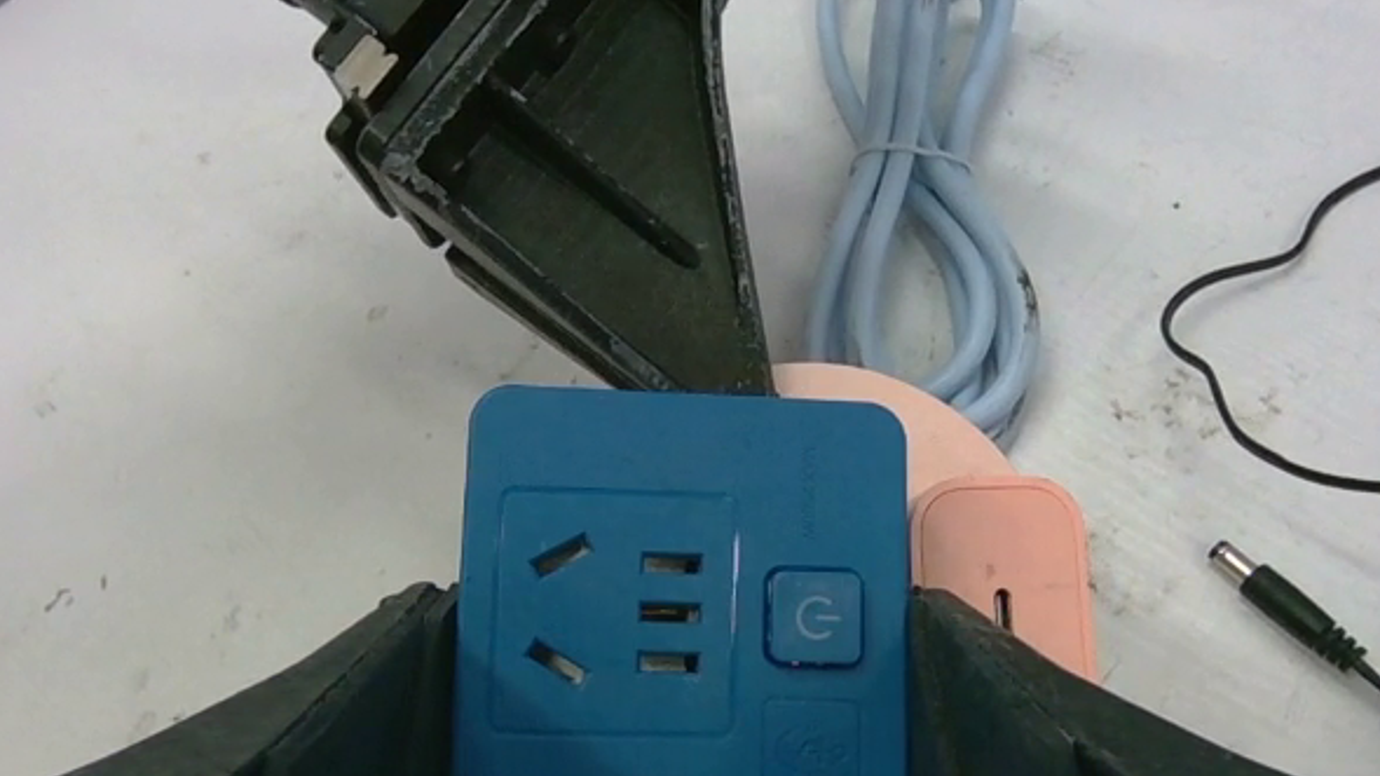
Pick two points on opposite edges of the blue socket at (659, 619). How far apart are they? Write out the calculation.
True span ≈ 5.6 cm
Endpoints: (457, 615), (907, 624)
Span in the image = sqrt((907 - 457)^2 + (624 - 615)^2) = 450 px
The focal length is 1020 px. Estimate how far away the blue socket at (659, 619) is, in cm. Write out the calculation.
Depth = focal length * true span / span in the image = 1020 * 5.6 / 450 = 12.7 cm
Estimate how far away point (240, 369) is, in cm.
33.9
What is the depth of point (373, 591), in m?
0.281
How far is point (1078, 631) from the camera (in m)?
0.153
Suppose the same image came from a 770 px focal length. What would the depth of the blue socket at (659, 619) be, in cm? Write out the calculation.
Depth = focal length * true span / span in the image = 770 * 5.6 / 450 = 9.6 cm
